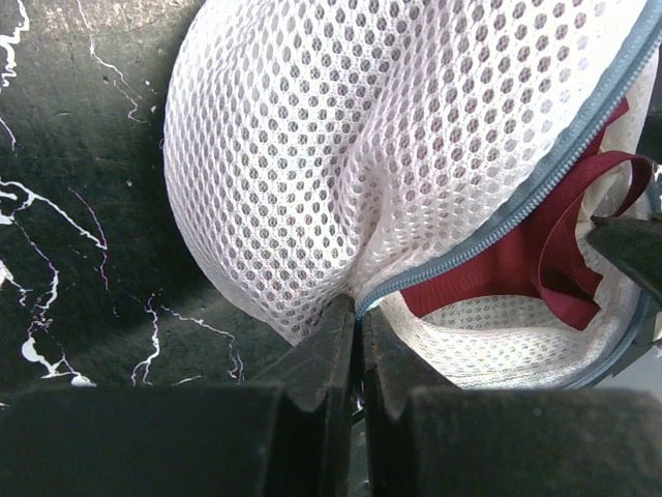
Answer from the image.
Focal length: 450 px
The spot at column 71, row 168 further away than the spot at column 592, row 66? Yes.
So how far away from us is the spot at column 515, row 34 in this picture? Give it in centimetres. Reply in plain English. The range from the camera to the spot at column 515, row 34 is 8.4 centimeters.
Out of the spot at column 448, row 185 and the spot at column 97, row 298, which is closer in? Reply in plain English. Of the two, the spot at column 448, row 185 and the spot at column 97, row 298, the one nearest the camera is the spot at column 448, row 185.
